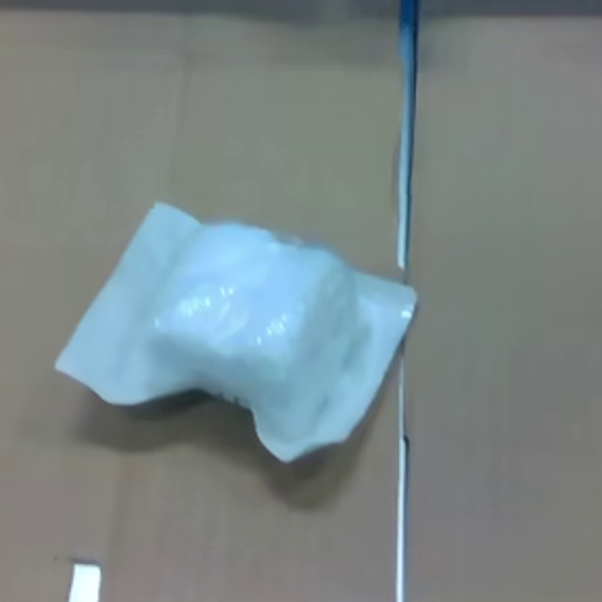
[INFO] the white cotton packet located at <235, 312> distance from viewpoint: 13.4 inches
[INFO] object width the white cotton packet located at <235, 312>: 1.8 inches
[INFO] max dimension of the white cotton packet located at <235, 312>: 3.2 inches
